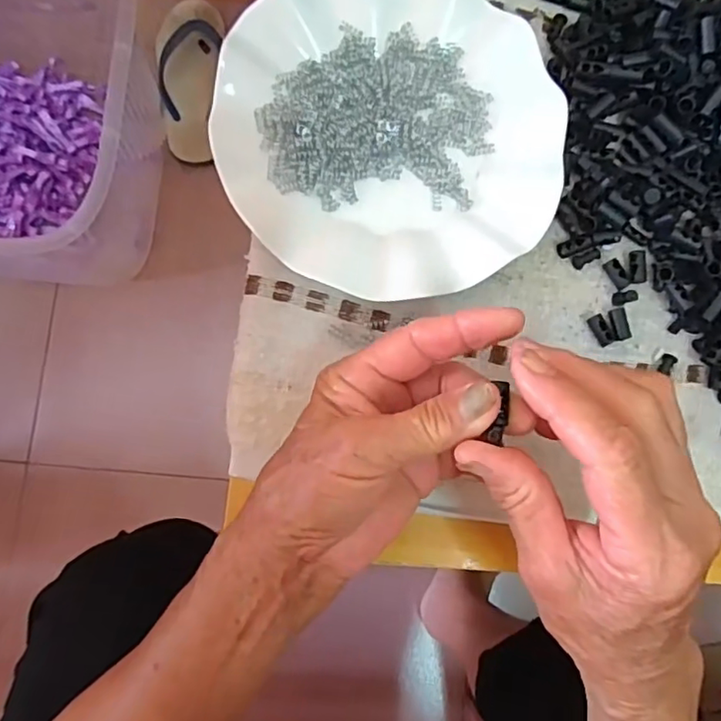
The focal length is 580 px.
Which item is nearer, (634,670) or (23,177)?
(634,670)

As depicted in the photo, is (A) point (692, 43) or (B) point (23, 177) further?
(B) point (23, 177)

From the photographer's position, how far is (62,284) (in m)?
0.795

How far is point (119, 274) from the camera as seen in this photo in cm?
80.9

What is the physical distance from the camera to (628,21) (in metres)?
0.322

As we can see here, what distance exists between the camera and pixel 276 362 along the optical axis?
1.026 feet

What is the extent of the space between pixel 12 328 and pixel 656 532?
0.822 meters

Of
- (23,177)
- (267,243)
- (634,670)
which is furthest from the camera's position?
(23,177)

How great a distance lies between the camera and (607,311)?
0.323m

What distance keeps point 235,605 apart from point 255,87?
257 millimetres

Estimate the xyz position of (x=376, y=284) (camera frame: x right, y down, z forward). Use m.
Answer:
(0.009, -0.039, 0.306)

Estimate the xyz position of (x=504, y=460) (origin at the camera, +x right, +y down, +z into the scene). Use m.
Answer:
(0.057, 0.039, 0.225)

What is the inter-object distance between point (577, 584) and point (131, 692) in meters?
0.198

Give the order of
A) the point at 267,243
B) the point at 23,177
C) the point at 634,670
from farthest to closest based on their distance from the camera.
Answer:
the point at 23,177
the point at 267,243
the point at 634,670

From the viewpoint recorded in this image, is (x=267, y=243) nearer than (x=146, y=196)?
Yes

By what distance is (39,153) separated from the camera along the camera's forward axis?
0.783 metres

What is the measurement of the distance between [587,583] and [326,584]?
11.1 centimetres

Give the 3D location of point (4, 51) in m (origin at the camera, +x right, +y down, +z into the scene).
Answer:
(-0.499, -0.436, 0.859)

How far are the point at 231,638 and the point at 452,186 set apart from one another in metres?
0.252

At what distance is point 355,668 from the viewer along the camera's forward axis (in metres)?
0.847

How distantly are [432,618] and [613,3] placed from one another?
27.69 inches

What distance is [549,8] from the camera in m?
0.342

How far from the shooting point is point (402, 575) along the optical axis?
0.856 m
